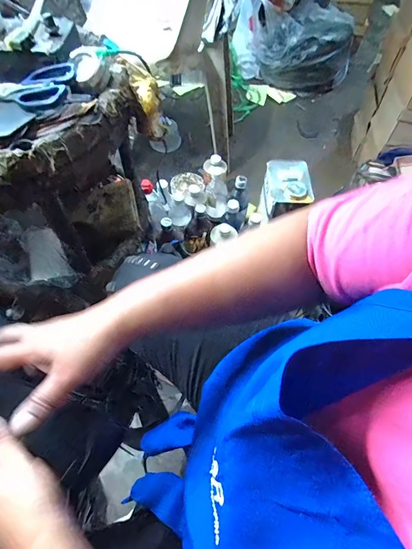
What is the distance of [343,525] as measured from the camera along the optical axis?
15.2cm

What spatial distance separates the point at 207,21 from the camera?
886mm

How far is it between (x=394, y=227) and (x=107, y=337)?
0.23 m

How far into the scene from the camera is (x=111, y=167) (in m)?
0.81

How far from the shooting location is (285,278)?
31.4 centimetres

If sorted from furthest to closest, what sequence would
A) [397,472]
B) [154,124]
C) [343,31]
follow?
[343,31], [154,124], [397,472]

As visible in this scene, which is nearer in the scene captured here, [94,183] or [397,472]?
[397,472]

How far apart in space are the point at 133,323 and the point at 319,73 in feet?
5.26

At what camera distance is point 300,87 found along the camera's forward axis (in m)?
1.51

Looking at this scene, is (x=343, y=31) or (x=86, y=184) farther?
(x=343, y=31)

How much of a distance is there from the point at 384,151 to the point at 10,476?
116.7cm

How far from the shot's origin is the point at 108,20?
1.26 metres

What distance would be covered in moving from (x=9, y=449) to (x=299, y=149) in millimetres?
1417

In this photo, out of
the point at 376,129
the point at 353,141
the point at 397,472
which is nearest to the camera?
the point at 397,472

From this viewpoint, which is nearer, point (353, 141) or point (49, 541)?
point (49, 541)

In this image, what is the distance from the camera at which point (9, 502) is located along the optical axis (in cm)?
23.9

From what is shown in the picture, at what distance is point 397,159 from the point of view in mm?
1026

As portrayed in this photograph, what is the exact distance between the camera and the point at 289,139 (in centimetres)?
139.7

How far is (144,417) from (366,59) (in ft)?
6.67

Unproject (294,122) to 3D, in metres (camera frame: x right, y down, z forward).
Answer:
(0.358, -0.611, 1.410)

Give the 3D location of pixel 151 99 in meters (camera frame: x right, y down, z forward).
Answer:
(-0.084, -0.267, 0.540)

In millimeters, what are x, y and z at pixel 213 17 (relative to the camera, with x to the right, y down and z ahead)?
(19, -628, 881)

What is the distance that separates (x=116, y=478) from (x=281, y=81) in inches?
61.57
